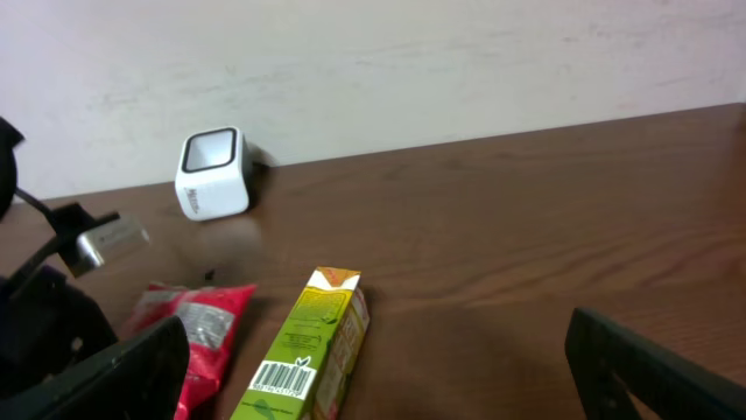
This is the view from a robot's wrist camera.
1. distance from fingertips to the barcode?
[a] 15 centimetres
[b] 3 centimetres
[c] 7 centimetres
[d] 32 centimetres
a
